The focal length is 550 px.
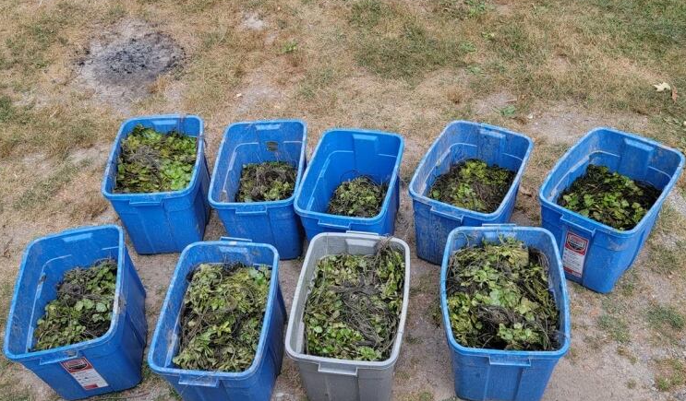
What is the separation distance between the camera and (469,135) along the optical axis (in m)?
4.11

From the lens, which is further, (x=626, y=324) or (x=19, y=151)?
(x=19, y=151)

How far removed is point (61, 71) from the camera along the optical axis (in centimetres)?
597

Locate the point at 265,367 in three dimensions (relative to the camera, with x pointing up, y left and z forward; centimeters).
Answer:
(-94, 43, 311)

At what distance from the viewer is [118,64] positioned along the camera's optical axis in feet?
19.9

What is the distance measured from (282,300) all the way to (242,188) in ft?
3.47

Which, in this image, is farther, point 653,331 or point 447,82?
point 447,82

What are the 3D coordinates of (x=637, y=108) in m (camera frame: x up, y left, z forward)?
(0.82, -2.62, 4.93)

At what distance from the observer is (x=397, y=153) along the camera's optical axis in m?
4.06

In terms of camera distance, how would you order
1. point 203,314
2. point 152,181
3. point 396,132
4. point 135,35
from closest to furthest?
point 203,314
point 152,181
point 396,132
point 135,35

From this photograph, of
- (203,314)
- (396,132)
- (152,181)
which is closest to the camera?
(203,314)

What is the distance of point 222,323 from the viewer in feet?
10.6

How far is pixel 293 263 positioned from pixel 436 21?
3437mm

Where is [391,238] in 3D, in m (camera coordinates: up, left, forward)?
(-0.23, -0.29, 3.38)

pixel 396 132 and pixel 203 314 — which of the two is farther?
pixel 396 132

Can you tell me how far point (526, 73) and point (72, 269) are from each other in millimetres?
4301

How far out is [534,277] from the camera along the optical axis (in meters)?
3.28

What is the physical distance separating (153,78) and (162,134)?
1712mm

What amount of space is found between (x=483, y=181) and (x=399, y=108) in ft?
4.81

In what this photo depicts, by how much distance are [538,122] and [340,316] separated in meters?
2.84

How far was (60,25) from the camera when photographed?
259 inches

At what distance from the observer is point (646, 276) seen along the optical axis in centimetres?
376

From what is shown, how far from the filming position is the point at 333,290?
10.9 feet
